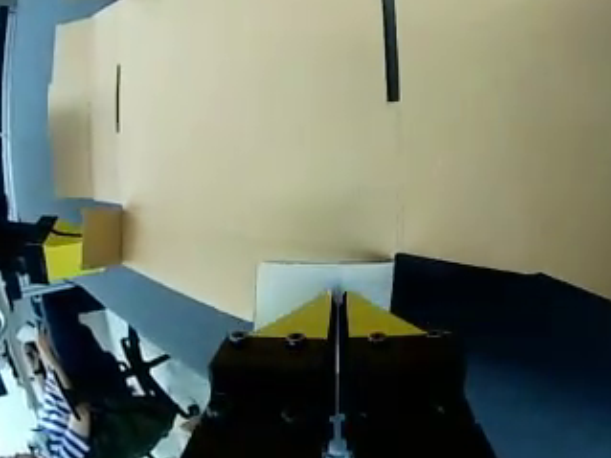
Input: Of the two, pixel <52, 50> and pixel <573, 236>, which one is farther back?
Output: Pixel <52, 50>.
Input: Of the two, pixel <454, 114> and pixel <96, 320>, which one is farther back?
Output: Pixel <96, 320>.
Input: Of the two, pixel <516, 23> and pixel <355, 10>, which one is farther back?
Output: Pixel <355, 10>.
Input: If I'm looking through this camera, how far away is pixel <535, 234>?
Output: About 96 millimetres.
